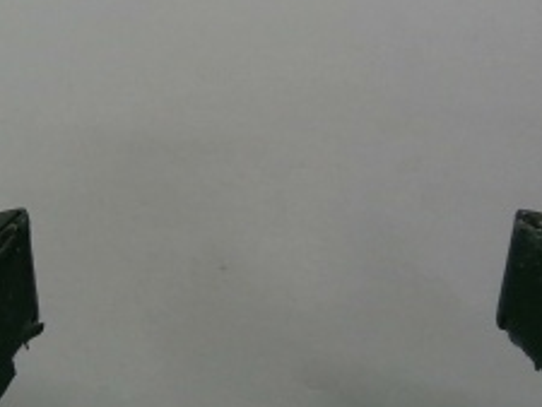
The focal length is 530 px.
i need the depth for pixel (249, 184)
6.5 inches
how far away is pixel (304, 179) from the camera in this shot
6.7 inches
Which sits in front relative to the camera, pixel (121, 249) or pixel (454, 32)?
Pixel (121, 249)
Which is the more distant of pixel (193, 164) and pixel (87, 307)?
Pixel (193, 164)
